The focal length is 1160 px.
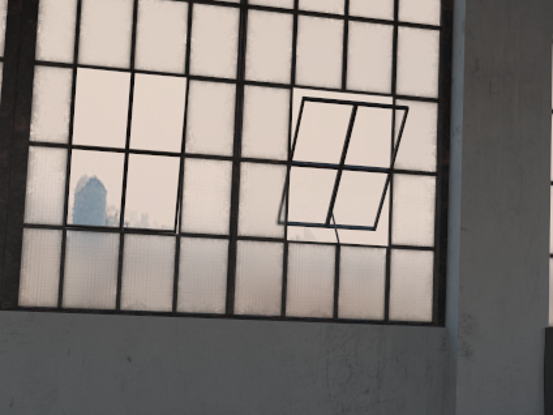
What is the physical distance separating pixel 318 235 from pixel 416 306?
9.86 m

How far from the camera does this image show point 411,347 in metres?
6.65

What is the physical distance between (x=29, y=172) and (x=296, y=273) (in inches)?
61.8

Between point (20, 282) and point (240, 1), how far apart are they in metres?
2.01

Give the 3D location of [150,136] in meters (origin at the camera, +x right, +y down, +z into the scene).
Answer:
(-0.69, -0.40, 6.57)

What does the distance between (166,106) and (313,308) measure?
1.41 meters

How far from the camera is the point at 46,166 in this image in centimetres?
648

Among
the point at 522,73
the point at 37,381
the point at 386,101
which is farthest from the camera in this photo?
the point at 386,101

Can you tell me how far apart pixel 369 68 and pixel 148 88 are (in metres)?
1.33

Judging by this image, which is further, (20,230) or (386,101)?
(386,101)

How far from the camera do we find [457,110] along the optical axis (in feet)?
22.3

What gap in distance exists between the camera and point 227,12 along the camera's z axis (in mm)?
6764

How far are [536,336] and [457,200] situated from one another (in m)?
0.92

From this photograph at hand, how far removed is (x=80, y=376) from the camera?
6309 mm

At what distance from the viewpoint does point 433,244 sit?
683cm

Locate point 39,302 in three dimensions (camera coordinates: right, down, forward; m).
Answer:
(-1.26, 0.51, 6.39)

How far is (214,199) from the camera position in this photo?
21.7 feet

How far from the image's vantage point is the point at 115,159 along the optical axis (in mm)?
6572

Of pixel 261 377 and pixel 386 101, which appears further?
pixel 386 101

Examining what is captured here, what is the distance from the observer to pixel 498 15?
6.79 meters

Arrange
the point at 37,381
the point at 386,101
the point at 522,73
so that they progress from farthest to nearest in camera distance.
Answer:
the point at 386,101 → the point at 522,73 → the point at 37,381

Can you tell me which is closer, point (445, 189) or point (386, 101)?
point (445, 189)

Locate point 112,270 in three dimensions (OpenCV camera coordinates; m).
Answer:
(-0.89, 0.35, 6.48)
